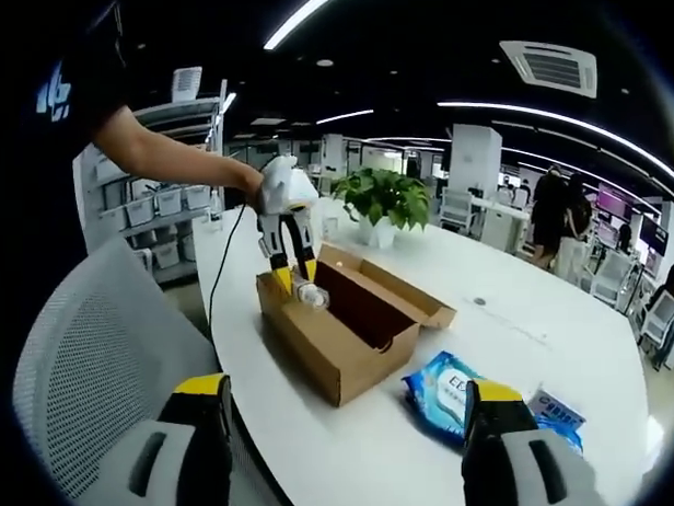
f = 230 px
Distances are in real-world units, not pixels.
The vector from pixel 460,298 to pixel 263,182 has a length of 0.55 m.
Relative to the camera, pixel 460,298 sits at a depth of 0.55 m.
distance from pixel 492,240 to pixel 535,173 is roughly 4.38 m
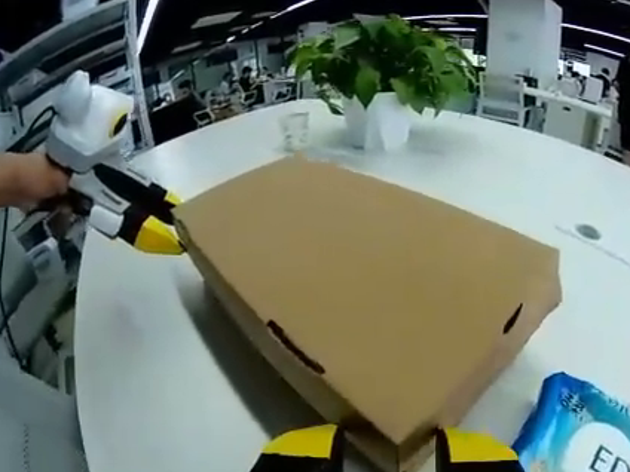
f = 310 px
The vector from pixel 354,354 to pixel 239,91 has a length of 6.33 m.
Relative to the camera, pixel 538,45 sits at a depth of 3.40 m.
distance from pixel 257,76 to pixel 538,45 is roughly 5.07 m
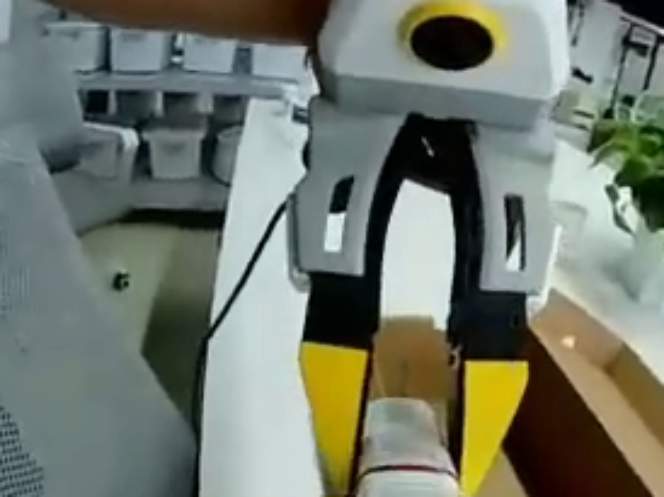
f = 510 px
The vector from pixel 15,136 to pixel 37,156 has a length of 0.02 m.
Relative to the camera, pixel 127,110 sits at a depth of 2.98 m.
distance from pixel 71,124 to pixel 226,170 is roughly 1.18 m
